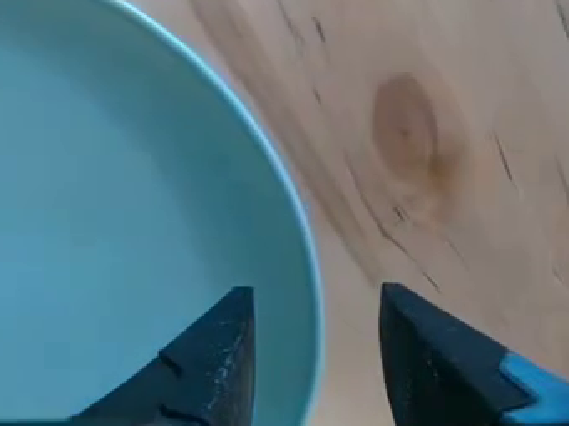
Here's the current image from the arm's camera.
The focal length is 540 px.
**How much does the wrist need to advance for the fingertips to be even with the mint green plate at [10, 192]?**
0.046 metres.

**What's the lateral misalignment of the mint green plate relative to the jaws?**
Left 0.082 metres.

